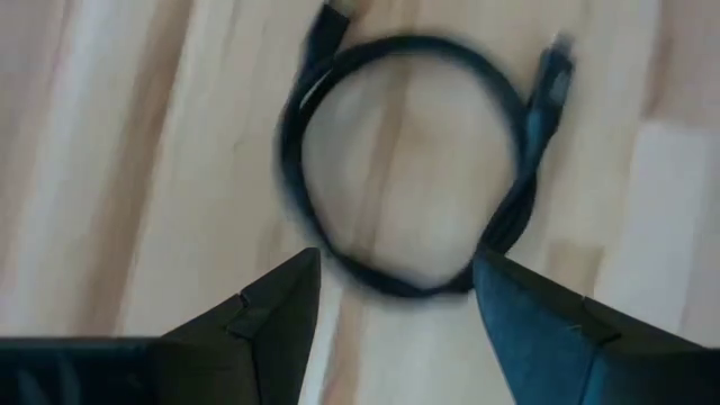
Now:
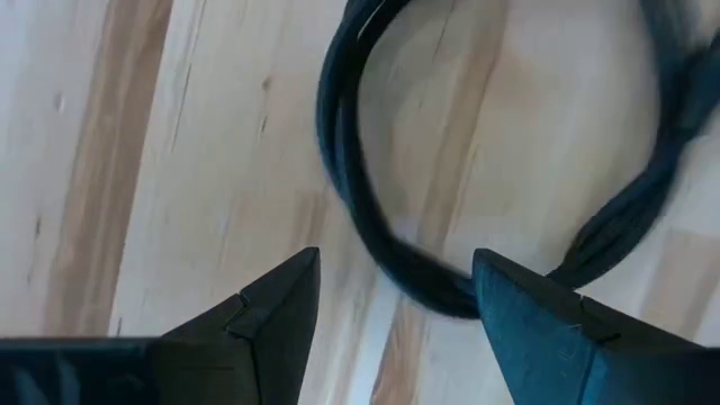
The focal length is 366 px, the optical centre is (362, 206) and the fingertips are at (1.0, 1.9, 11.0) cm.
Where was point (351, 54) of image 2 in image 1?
[296, 118]
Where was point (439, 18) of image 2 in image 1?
[358, 93]
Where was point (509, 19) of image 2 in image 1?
[408, 93]
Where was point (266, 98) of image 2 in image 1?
[236, 154]
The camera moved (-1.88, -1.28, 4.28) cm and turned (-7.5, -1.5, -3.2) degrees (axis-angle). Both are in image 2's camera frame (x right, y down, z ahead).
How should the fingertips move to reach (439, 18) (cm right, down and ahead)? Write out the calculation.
In image 1: (358, 93)
Lens distortion: small
Without the rotation = (358, 93) rotated by (7.5, 1.5, 3.2) degrees = (376, 38)
Shift in x = 376 - 439 = -63 px
Pixels from centre = 376 - 362 = 14 px
Depth = (focal length * move right - pixels from centre * move ahead) / shift = (366 * (-1.88) - 14 * 4.28) / (-63) = (-688.08 - 59.92) / (-63) = -748 / (-63) = 11.9 cm
Right of the camera = (x - centre x) * depth / focal length = (439 - 362) * 11.9 / 366 = 2.5 cm
Down from the camera = (y - centre y) * depth / focal length = (18 - 206) * 11.9 / 366 = -6.1 cm
From the fingertips = (right, down, depth) - fingertips = (2.5, -6.1, 11.9) - (1.0, 1.9, 11.0) = (1.5, -8.0, 0.9) cm
If I closed now, would that point be between the fingertips? no
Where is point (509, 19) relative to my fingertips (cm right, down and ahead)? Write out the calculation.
In image 1: (408, 93)
Lens distortion: small
Without the rotation = (408, 93) rotated by (7.5, 1.5, 3.2) degrees = (428, 41)
Shift in x = 428 - 509 = -81 px
Pixels from centre = 428 - 362 = 66 px
Depth = (focal length * move right - pixels from centre * move ahead) / shift = (366 * (-1.88) - 66 * 4.28) / (-81) = (-688.08 - 282.48) / (-81) = -970.56 / (-81) = 12.0 cm
Right of the camera = (x - centre x) * depth / focal length = (509 - 362) * 12.0 / 366 = 4.8 cm
Down from the camera = (y - centre y) * depth / focal length = (19 - 206) * 12.0 / 366 = -6.1 cm
From the fingertips = (right, down, depth) - fingertips = (4.8, -6.1, 12.0) - (1.0, 1.9, 11.0) = (3.8, -8.0, 1.0) cm
If I closed now, would that point be between the fingertips? no
